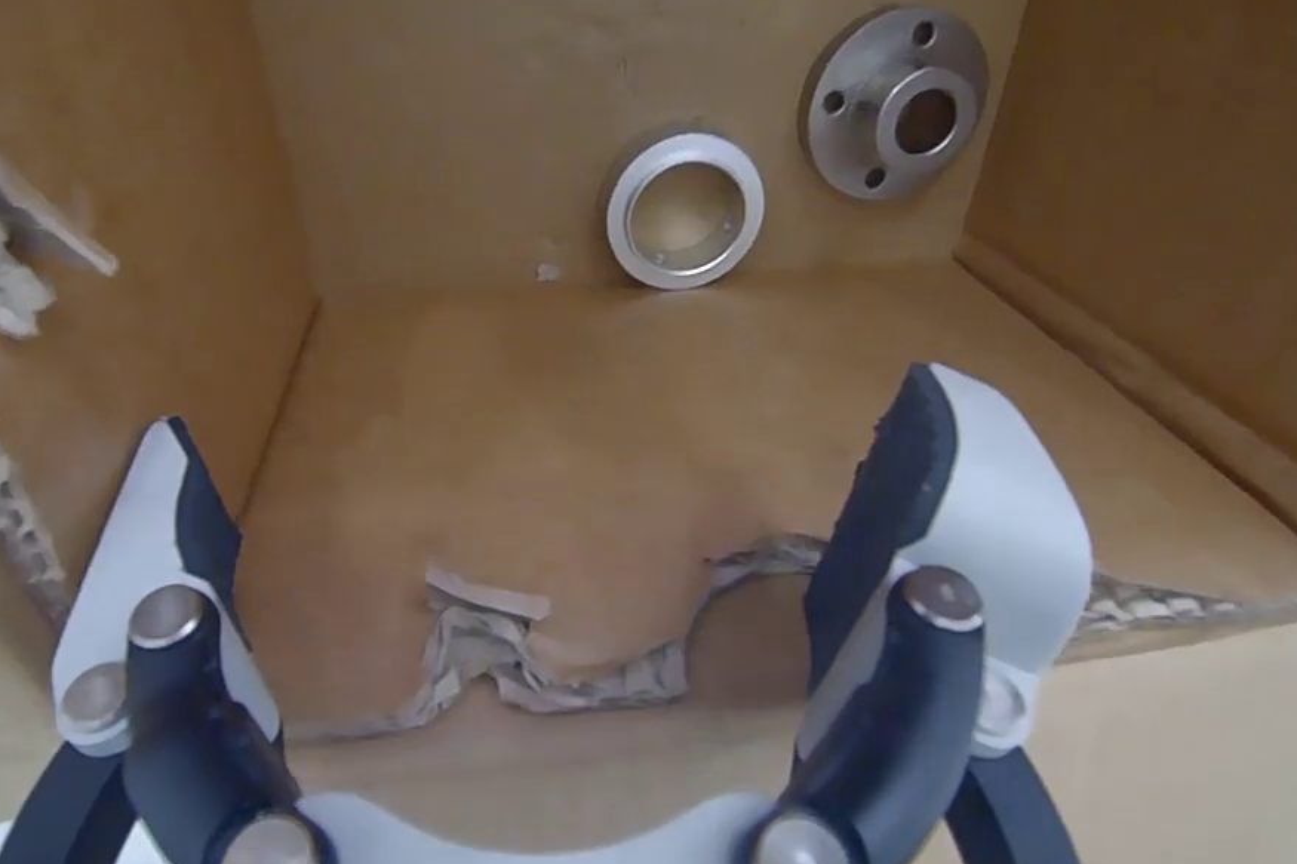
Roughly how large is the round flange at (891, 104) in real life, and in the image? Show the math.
True span ≈ 5.9 cm
Edge pixels: (821, 175), (970, 26)
Apparent span = √((970 - 821)² + (175 - 26)²) = 211 px
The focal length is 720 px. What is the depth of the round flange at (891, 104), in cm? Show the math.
Distance from the camera = focal length × true span / apparent span = 720 × 5.9 / 211 = 20.1 cm
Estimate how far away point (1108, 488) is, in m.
0.14
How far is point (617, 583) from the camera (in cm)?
12.9
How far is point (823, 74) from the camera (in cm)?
20.1
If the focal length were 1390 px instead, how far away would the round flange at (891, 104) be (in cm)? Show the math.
Distance from the camera = focal length × true span / apparent span = 1390 × 5.9 / 211 = 38.9 cm
